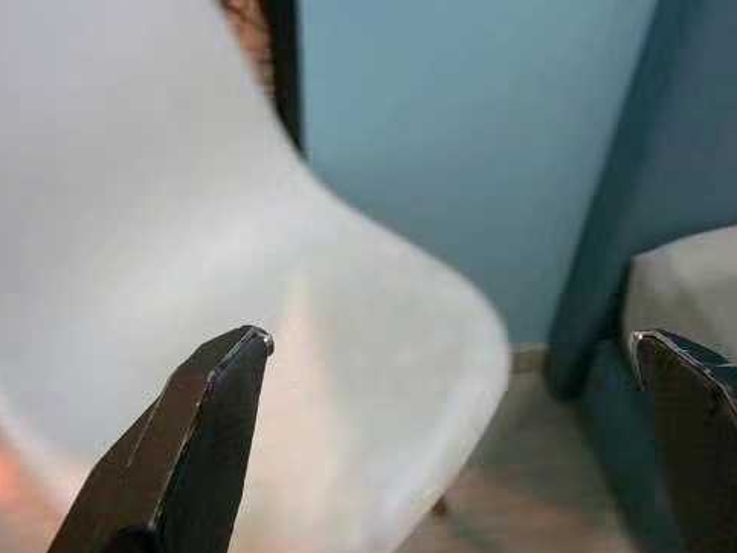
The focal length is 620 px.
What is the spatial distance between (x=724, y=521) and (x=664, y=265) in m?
0.786

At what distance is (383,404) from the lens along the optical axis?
1.929 ft

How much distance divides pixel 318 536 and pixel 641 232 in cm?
56.0

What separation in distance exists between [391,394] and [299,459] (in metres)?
0.102

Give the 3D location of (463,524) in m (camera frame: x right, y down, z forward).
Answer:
(0.137, 0.358, 0.901)

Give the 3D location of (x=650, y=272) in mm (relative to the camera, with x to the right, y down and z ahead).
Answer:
(376, -5, 809)

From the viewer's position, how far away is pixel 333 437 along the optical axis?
56.7 centimetres

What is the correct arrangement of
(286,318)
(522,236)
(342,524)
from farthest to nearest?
(522,236) → (286,318) → (342,524)

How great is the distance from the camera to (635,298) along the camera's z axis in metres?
0.846

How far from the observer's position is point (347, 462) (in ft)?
1.796

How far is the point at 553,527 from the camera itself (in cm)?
88.9

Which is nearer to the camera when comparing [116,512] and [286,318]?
[116,512]

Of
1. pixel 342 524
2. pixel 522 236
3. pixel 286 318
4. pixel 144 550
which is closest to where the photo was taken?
pixel 144 550

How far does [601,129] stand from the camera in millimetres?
782

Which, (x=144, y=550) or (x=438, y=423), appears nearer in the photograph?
(x=144, y=550)

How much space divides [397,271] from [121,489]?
2.084 ft

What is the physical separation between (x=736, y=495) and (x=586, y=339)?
91.7 centimetres

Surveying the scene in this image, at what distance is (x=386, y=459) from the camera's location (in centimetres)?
54.7

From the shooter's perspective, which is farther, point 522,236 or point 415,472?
point 522,236

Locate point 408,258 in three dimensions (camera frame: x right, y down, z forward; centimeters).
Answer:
(4.6, -2.1, 71.6)

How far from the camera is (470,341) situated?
2.084 feet

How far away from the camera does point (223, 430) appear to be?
90 millimetres

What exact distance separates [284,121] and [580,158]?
38.3 centimetres
